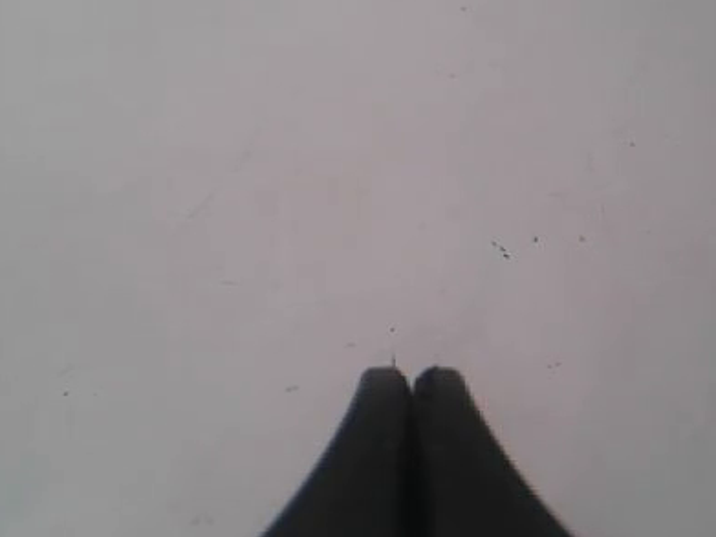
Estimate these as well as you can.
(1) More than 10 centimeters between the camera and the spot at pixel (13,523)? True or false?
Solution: True
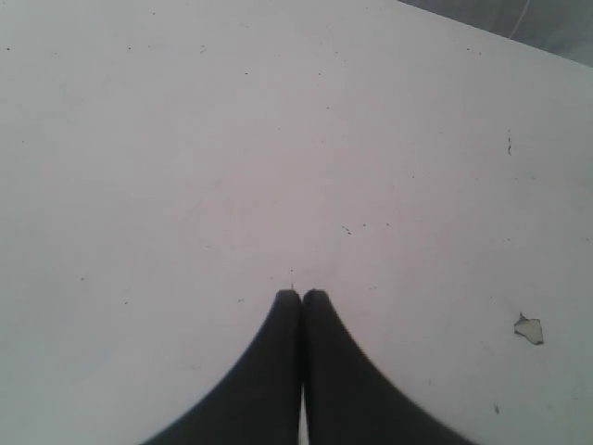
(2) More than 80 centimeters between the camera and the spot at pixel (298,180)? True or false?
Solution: False
